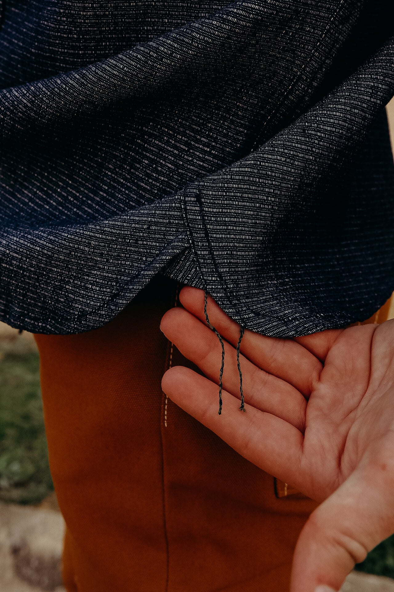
> The length of the hanging black thread seen at <223, 349> is what? No need to be exact.
The estimate for the length of the hanging black thread seen at <223, 349> is 0.05 m.
> From this vantage point, how far off is the hanging black thread seen at <223, 349>? No need to be exact.
Measured from the camera, the hanging black thread seen at <223, 349> is 0.23 m away.
